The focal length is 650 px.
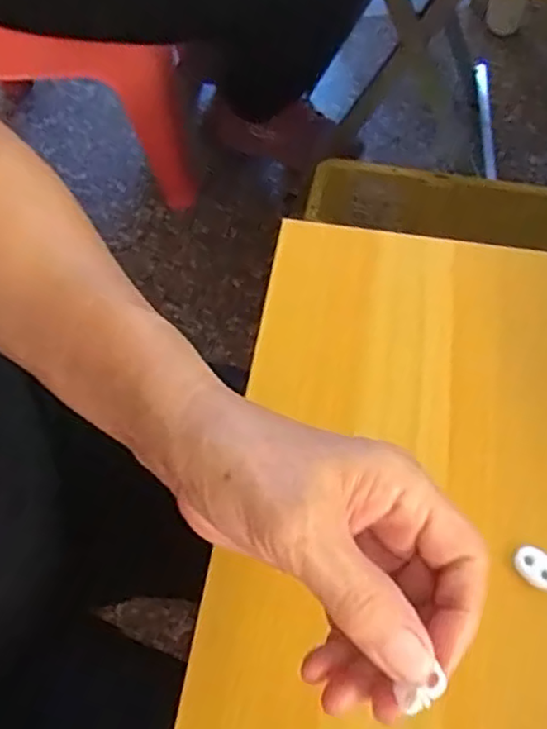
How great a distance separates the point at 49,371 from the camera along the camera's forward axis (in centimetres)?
31.8

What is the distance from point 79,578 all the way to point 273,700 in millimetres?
237

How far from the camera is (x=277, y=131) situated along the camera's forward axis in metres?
1.030

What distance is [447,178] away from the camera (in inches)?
31.03

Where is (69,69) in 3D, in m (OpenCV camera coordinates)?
(-0.248, -0.377, 0.863)

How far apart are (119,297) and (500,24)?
1.103 metres

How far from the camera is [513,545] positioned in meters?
0.316

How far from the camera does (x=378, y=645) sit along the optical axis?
21.6 centimetres

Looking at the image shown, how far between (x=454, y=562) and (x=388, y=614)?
0.033 meters

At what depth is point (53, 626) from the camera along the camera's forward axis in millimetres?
484

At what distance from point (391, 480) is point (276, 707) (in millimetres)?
140

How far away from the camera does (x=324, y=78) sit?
1186 millimetres

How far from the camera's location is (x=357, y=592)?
0.215 metres

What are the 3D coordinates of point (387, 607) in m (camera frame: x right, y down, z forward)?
(0.040, 0.081, 0.216)

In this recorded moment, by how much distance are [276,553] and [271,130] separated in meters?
0.914

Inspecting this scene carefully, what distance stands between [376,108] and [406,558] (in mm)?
1042

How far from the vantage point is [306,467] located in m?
0.233

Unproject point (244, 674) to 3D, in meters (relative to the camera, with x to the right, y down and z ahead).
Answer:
(-0.010, 0.143, 0.312)
